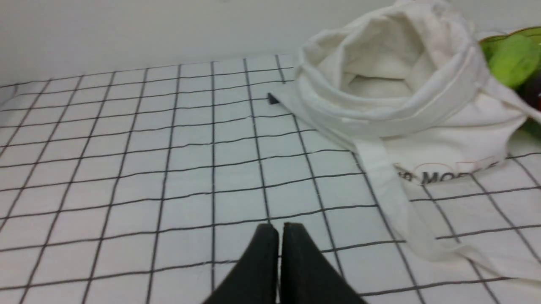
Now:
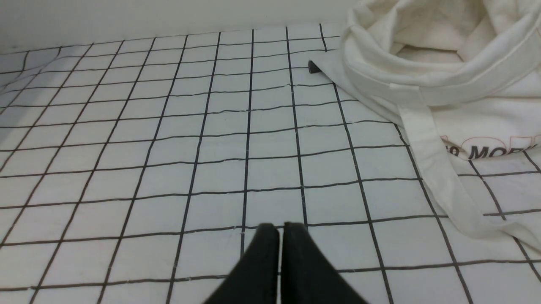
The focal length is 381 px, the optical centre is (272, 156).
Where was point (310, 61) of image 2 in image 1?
[269, 93]
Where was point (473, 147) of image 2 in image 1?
[424, 173]
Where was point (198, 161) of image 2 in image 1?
[165, 197]
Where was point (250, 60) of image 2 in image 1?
[211, 92]
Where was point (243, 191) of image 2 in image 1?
[211, 226]
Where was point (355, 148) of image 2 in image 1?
[316, 178]
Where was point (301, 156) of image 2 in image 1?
[265, 187]
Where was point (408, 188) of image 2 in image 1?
[367, 215]
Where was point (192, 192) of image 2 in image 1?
[159, 229]
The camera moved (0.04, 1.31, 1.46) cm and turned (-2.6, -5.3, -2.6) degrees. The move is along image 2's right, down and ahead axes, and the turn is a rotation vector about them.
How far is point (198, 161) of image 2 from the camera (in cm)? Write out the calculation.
Same point in image 1: (165, 197)
Lens distortion: small
With the camera's turn undone = (165, 197) rotated by (2.6, 5.3, 2.6) degrees = (201, 175)
Parallax in y = 175 - 161 = 14 px
Pixels from centre = 175 - 156 = 19 px
Depth = (focal length × move down - pixels from centre × move ahead) / parallax = (381 × 1.31 - 19 × 1.46) / 14 = (499.11 - 27.74) / 14 = 471.37 / 14 = 33.7 cm
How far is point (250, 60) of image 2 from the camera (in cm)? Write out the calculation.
Same point in image 1: (211, 92)
Lens distortion: small
With the camera's turn undone = (211, 92) rotated by (2.6, 5.3, 2.6) degrees = (250, 73)
Parallax in y = 73 - 60 = 13 px
Pixels from centre = 73 - 156 = -83 px
Depth = (focal length × move down - pixels from centre × move ahead) / parallax = (381 × 1.31 - (-83) × 1.46) / 13 = (499.11 - (-121.18)) / 13 = 620.29 / 13 = 47.7 cm
